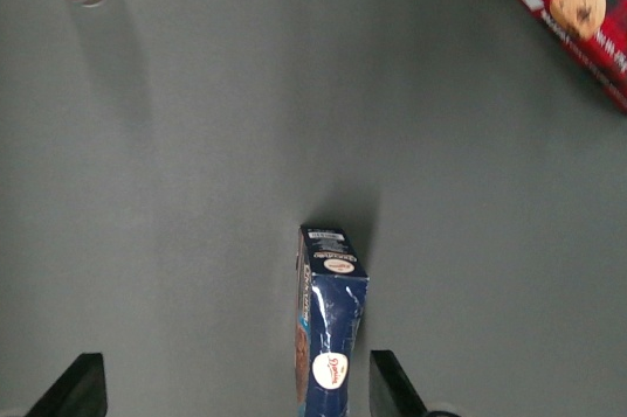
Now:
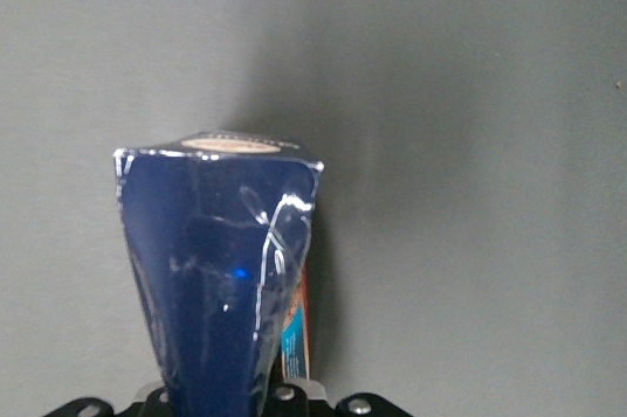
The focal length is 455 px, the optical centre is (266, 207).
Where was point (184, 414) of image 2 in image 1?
on the gripper
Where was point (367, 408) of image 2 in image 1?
on the gripper
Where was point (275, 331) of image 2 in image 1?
on the gripper
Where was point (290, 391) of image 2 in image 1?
on the gripper
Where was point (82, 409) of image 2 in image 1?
on the gripper
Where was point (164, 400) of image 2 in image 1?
on the gripper
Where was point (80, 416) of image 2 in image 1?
on the gripper
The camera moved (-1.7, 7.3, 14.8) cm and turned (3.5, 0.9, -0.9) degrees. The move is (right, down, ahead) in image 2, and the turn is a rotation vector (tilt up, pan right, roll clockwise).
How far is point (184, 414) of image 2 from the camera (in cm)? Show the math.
In image 1: it moves with the camera, so can't triangulate
Depth ~ 9.3 cm
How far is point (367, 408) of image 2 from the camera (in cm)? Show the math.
In image 1: it moves with the camera, so can't triangulate
Depth ~ 10.6 cm
